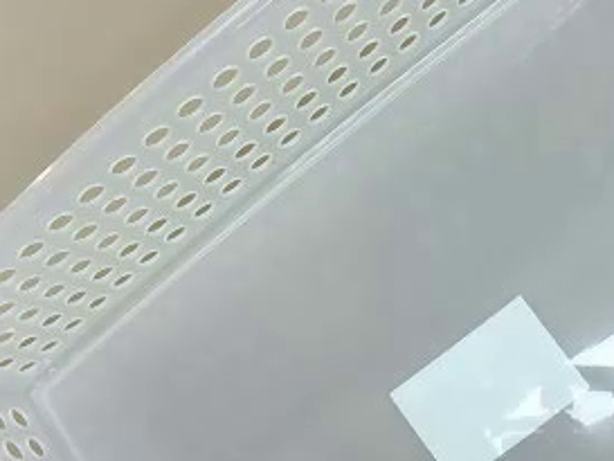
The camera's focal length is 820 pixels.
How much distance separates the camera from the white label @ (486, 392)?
about 0.236m

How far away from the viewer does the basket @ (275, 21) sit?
about 0.205m

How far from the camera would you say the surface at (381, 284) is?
about 0.251m

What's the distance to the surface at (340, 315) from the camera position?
about 0.253m

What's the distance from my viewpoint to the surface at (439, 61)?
about 0.257m

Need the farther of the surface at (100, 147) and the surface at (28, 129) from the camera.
the surface at (28, 129)

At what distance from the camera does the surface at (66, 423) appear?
about 0.276m

